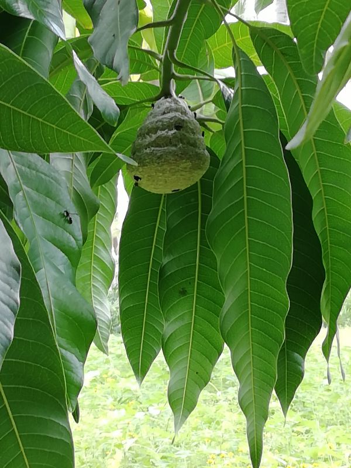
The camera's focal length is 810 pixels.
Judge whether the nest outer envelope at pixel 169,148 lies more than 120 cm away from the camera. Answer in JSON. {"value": false}
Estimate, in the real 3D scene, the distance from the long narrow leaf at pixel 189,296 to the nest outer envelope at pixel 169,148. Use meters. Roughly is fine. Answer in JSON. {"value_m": 0.12}
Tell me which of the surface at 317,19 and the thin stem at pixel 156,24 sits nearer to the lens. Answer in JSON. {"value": "surface at 317,19"}
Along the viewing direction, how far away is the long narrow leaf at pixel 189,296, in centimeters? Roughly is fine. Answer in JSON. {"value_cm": 60}
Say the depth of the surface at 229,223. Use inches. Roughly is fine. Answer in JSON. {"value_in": 20}
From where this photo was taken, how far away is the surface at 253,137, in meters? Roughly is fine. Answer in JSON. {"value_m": 0.51}
